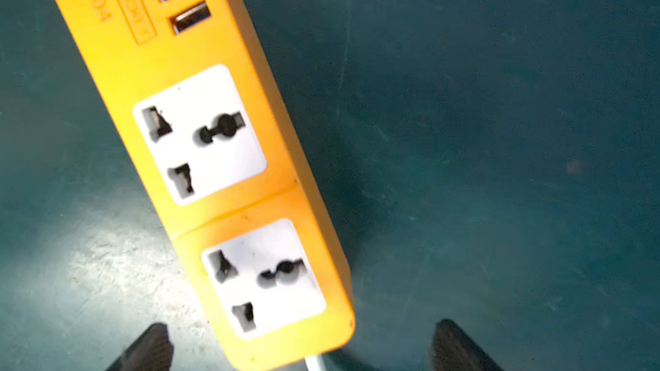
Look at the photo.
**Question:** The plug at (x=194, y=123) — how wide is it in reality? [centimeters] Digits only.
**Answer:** 3.4

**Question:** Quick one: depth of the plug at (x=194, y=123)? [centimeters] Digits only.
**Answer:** 10.4

